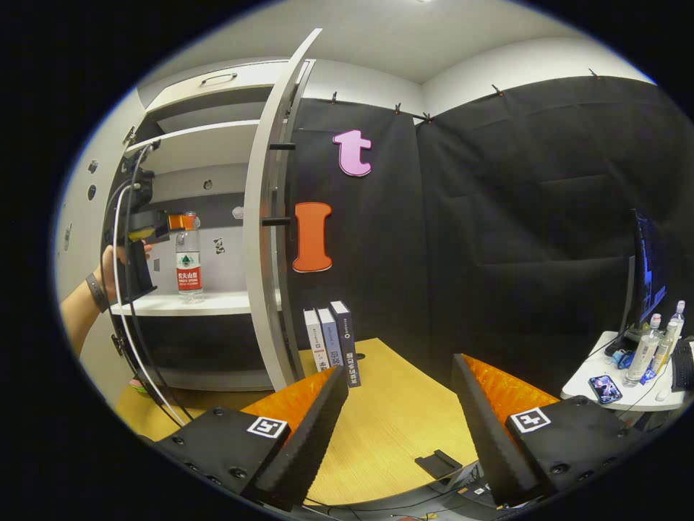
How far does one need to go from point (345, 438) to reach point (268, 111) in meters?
0.686

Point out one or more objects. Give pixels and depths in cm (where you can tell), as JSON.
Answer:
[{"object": "side table", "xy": [623, 380]}, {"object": "wooden table", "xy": [392, 427], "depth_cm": 42.1}, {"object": "bottle", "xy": [189, 257]}, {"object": "shelf", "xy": [218, 304], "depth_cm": 48.8}]

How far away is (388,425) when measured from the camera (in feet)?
1.413

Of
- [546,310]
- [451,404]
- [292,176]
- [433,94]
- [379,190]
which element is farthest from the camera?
[433,94]

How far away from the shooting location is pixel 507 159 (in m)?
0.702

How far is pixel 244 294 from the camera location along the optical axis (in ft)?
2.121

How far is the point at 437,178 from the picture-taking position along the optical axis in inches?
40.45

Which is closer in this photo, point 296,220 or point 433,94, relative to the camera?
point 296,220

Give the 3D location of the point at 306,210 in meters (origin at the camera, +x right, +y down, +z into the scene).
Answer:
(-0.170, -0.227, 0.904)

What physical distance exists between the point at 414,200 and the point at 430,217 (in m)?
0.128

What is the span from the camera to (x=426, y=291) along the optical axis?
1097 mm

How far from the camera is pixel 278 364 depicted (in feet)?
0.729

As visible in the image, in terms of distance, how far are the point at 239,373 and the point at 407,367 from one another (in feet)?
1.983

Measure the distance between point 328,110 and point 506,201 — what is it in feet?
3.149

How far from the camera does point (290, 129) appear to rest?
1.374 ft

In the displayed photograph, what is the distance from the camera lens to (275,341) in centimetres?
23.6

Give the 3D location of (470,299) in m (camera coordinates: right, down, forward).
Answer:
(0.548, 0.203, 0.916)

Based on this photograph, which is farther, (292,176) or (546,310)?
(292,176)
